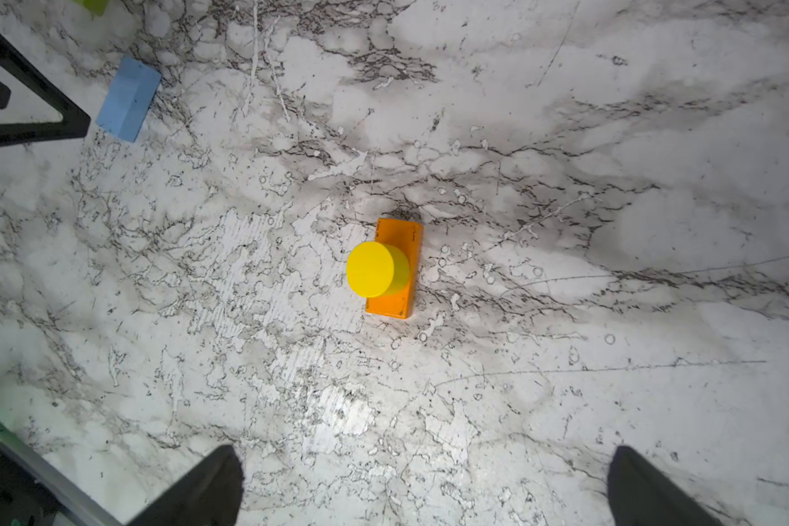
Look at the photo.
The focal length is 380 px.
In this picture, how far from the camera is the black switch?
This photo doesn't show any black switch.
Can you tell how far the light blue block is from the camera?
That's 306 millimetres.
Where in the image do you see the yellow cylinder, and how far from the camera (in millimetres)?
x=376, y=268, 208 millimetres
